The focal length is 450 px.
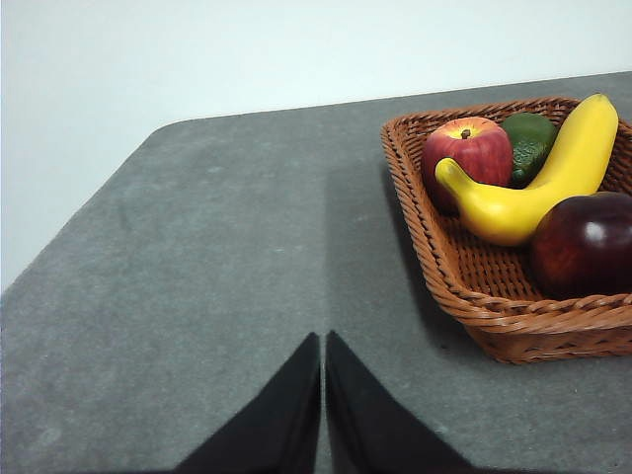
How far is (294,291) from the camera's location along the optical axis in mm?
326

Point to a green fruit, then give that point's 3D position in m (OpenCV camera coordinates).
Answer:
(532, 143), at (0.169, -0.076, 0.363)

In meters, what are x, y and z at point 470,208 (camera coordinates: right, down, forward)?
(0.095, -0.019, 0.292)

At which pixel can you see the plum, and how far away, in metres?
[585, 244], 0.239 metres

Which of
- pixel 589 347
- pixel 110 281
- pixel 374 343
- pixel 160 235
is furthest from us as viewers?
pixel 160 235

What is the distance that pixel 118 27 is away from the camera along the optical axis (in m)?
0.64

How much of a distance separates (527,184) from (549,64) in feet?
1.33

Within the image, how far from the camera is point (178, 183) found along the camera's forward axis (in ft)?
1.67

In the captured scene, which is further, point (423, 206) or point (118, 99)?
point (118, 99)

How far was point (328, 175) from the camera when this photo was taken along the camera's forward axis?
1.588ft

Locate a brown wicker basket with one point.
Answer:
(464, 286)

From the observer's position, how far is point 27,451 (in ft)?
0.78

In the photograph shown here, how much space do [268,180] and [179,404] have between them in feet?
0.93

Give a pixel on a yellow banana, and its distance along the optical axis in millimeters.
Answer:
(538, 178), 330 millimeters

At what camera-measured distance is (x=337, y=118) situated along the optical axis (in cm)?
64.7

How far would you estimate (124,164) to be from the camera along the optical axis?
589 millimetres

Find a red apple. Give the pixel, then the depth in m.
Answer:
(466, 152), 0.327 m

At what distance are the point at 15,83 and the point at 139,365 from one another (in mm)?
605

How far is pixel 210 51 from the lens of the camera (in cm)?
65.2

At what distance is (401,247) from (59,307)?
0.27 meters

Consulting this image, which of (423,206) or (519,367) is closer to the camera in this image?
(519,367)

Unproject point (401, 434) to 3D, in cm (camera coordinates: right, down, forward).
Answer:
(1.3, 3.3, 7.5)
